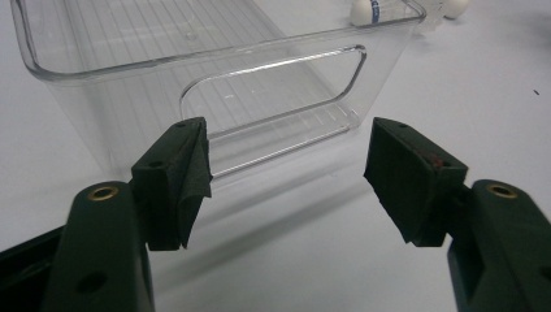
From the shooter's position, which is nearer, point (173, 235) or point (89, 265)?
point (89, 265)

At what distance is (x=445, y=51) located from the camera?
27.9 centimetres

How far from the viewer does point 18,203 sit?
5.16 inches

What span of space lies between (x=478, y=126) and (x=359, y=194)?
12.9 centimetres

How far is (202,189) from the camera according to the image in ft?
0.299

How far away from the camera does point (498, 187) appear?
0.241 feet

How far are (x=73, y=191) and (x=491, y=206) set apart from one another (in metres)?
0.168

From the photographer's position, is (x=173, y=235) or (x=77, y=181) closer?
(x=173, y=235)

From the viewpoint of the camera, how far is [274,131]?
18.0cm

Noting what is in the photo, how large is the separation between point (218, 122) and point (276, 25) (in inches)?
5.20

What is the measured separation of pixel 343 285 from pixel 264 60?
10.7 centimetres

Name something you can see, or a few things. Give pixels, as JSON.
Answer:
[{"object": "clear plastic tray", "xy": [131, 109]}]

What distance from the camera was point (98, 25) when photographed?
21.7 centimetres

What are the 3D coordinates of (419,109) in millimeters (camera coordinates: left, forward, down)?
(-111, 218, -36)

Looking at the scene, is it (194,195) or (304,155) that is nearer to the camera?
(194,195)

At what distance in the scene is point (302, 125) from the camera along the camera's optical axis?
0.613ft

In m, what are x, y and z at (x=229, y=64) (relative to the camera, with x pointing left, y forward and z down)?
(0.016, 0.099, -0.032)

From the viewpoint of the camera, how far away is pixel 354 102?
16.2 centimetres
